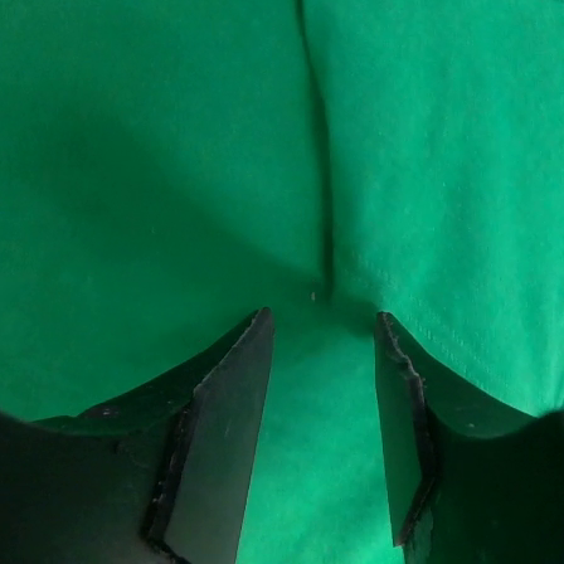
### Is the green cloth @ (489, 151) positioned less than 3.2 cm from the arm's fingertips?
no

